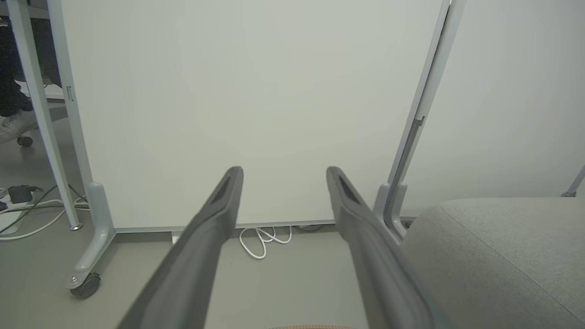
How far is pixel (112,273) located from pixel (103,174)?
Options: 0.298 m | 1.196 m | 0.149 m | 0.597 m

0.298 m

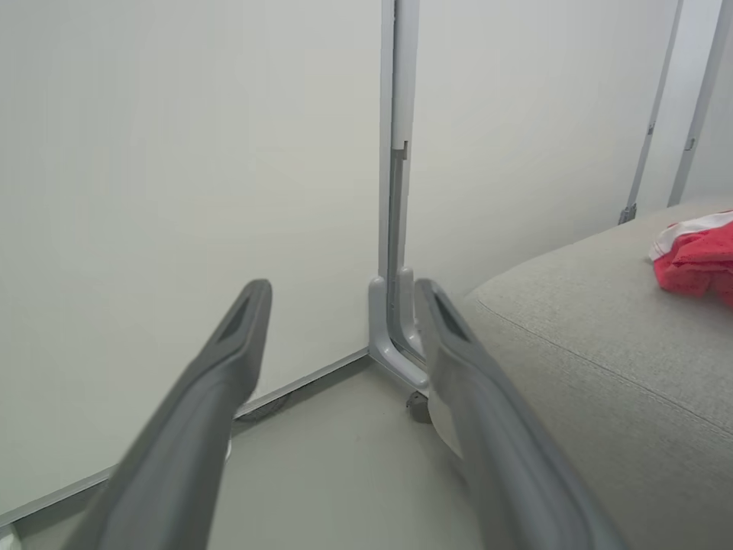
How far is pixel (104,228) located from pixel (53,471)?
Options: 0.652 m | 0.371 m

0.371 m

